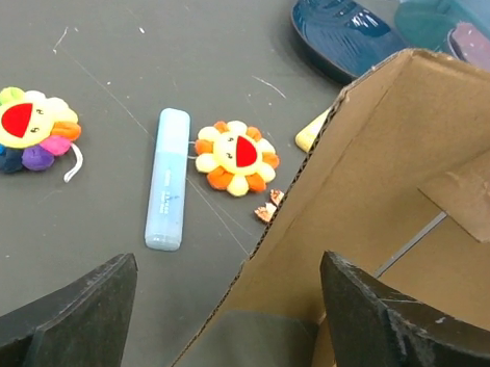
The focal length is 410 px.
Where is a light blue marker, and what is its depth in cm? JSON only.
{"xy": [163, 228], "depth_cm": 25.9}
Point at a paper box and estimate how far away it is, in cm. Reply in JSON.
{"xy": [418, 119], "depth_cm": 14.6}
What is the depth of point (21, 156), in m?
0.255
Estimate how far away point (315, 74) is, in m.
0.444
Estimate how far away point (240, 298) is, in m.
0.249
